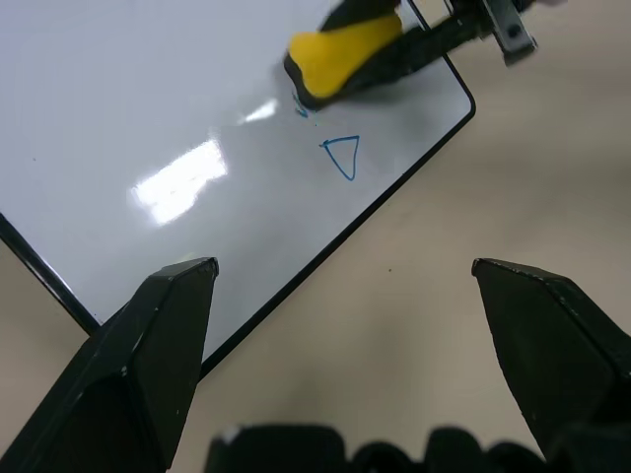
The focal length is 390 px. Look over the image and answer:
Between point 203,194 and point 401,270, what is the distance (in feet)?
0.347

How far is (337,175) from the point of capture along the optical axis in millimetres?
198

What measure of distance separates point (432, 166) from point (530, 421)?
7.55 inches

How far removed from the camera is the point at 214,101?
0.173 meters

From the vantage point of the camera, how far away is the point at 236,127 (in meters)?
0.176

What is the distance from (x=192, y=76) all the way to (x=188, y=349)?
13.3 cm

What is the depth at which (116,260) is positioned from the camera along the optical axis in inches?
5.59

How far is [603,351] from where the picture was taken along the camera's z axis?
0.061 metres

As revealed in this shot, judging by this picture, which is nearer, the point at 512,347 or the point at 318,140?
the point at 512,347

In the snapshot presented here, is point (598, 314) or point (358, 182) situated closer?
point (598, 314)

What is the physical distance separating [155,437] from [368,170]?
0.169 meters

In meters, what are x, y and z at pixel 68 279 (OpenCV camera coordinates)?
(-0.085, 0.014, 0.133)

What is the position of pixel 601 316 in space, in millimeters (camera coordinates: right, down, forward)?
(51, 14, 68)

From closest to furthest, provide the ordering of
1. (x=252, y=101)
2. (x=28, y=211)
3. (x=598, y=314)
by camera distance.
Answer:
(x=598, y=314)
(x=28, y=211)
(x=252, y=101)

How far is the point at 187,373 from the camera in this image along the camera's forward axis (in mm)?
79

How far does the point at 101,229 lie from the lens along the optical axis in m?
0.142

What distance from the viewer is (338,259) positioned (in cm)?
20.4

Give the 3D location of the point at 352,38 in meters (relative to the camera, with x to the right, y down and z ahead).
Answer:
(0.019, -0.100, 0.194)

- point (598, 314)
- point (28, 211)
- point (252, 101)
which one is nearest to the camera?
point (598, 314)

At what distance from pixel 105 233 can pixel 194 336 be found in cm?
8.1

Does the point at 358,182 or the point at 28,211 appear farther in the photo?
the point at 358,182

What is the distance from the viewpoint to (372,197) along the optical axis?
0.206m
